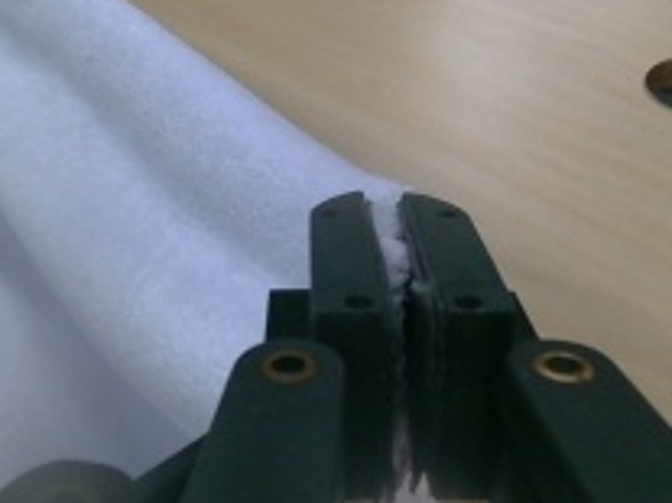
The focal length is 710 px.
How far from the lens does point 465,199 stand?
31.8 cm

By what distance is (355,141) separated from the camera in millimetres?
353

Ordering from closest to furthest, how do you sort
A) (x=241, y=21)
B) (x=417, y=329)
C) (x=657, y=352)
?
(x=417, y=329) < (x=657, y=352) < (x=241, y=21)

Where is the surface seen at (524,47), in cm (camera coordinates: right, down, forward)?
(10.4, -11.4, 38.7)

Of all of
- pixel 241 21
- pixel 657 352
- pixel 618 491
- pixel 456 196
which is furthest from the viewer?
pixel 241 21

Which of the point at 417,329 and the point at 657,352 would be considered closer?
the point at 417,329

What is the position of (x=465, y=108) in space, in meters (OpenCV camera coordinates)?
(0.066, -0.073, 0.359)

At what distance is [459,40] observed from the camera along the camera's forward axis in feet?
1.306

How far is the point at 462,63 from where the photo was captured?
0.384 metres

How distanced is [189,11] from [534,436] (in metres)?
0.454

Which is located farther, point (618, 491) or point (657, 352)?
point (657, 352)

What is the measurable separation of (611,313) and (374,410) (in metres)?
0.214

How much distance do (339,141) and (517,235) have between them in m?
0.106

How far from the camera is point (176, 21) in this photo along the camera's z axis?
46.1 cm

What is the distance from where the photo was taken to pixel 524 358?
0.072m

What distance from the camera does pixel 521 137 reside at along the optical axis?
0.338m

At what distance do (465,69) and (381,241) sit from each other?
302 mm

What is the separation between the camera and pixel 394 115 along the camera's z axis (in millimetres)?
363

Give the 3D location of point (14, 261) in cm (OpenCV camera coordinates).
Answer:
(-14.7, 0.4, 31.9)

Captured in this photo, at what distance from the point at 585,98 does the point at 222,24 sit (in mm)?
232

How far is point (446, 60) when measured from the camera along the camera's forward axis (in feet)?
1.271

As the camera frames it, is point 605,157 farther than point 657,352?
Yes

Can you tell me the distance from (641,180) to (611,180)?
12mm
